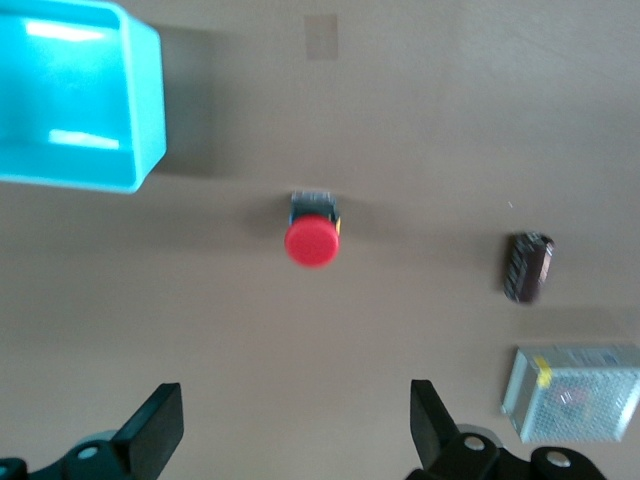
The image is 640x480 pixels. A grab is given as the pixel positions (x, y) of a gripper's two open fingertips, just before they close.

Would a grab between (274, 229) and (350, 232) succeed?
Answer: Yes

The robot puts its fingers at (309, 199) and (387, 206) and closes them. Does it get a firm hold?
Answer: No

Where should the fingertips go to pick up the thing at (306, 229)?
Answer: [[274, 228], [350, 229]]

